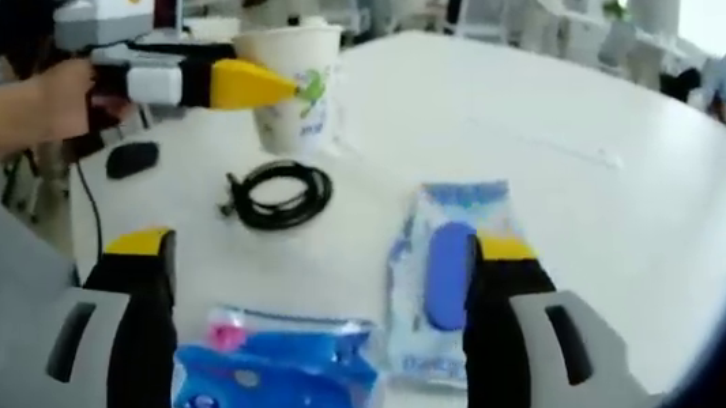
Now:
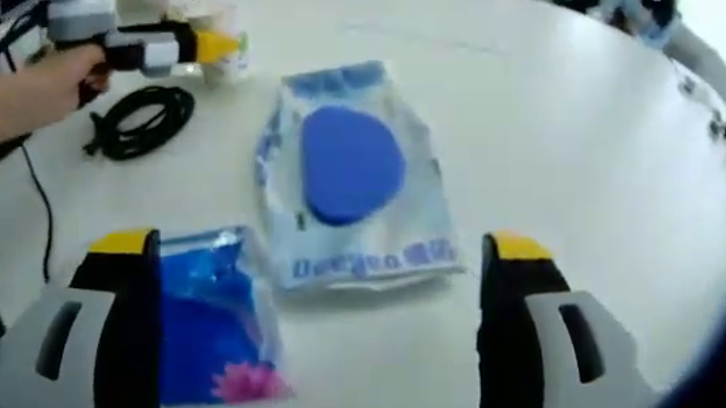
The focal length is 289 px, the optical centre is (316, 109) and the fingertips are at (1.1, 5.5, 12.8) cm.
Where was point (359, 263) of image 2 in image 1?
[455, 367]
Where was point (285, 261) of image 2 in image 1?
[397, 356]
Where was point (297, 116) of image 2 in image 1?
[428, 226]
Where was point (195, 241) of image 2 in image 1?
[324, 324]
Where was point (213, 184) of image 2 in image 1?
[346, 276]
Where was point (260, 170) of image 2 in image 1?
[390, 272]
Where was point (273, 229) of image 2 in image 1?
[393, 326]
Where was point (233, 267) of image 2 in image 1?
[354, 352]
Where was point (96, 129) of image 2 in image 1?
[231, 191]
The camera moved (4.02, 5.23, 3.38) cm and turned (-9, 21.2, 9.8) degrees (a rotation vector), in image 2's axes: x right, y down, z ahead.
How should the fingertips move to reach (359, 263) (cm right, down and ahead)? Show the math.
Same point in image 1: (455, 367)
Lens distortion: too large to triangulate
Depth ≈ 13.1 cm
Right of the camera ≈ 2.2 cm
Down from the camera ≈ 7.9 cm
From the fingertips = (right, down, depth) − fingertips = (2.2, 7.9, 13.1) − (1.1, 5.5, 12.8) = (1.1, 2.4, 0.3) cm
Between the fingers? no
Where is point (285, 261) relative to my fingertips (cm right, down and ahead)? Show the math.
Same point in image 1: (397, 356)
Lens distortion: too large to triangulate
Depth ≈ 13.9 cm
Right of the camera ≈ -1.7 cm
Down from the camera ≈ 8.2 cm
From the fingertips = (right, down, depth) − fingertips = (-1.7, 8.2, 13.9) − (1.1, 5.5, 12.8) = (-2.8, 2.7, 1.1) cm
Between the fingers? no
